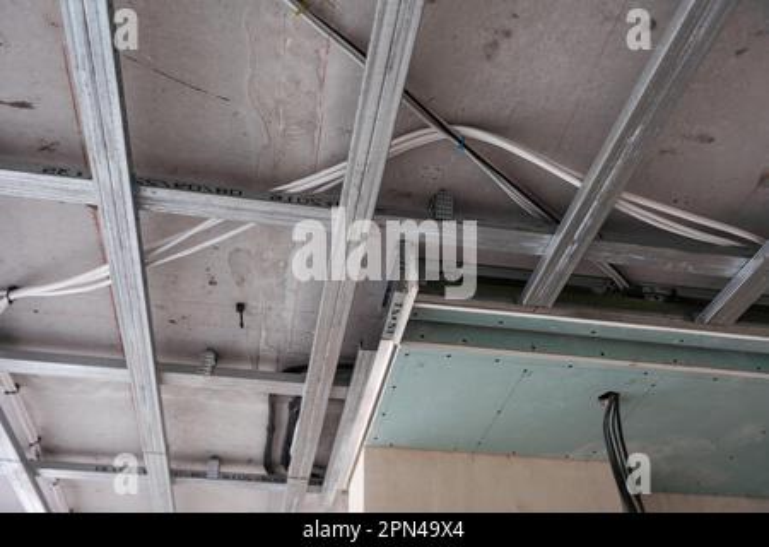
What's the distance between the bundle of wire near [619, 452] and the white electrical cable near [551, 168]? (in meters) Format: JSON
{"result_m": 0.72}
Looking at this photo, what's the depth of the bundle of wire near [619, 452]? (in meters) Format: JSON
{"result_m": 2.02}
